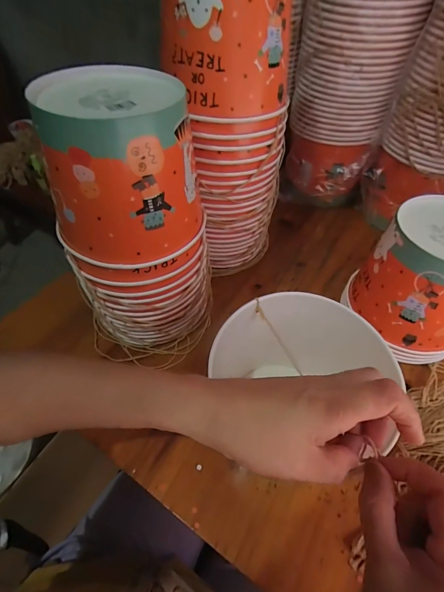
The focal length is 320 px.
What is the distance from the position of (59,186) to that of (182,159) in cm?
11.0

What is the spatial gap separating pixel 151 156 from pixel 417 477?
0.300m

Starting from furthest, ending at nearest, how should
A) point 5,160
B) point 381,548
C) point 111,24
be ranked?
point 111,24
point 5,160
point 381,548

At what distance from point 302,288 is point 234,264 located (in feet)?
0.383

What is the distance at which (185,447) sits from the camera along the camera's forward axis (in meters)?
0.356

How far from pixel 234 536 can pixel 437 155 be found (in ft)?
1.804

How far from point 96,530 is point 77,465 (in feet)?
0.616

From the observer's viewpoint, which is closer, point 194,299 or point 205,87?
point 205,87

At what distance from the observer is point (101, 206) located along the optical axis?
278 mm

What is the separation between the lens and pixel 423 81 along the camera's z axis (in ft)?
1.404

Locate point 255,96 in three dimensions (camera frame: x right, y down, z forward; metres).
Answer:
(0.036, -0.219, 0.346)

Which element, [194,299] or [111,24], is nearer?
[194,299]

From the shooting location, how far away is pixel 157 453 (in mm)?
353

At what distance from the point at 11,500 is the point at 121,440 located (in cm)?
35.4

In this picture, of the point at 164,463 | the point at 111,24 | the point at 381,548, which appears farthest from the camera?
the point at 111,24

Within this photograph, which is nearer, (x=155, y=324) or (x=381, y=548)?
(x=381, y=548)

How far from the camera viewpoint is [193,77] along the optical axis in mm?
333

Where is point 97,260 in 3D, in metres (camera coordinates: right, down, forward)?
(-0.126, -0.036, 0.320)

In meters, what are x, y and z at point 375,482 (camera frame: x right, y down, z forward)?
(0.101, 0.123, 0.208)

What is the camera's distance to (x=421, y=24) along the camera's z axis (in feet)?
1.325

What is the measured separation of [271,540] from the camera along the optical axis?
0.305 metres

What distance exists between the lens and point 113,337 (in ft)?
1.450

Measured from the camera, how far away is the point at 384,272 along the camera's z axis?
0.381m
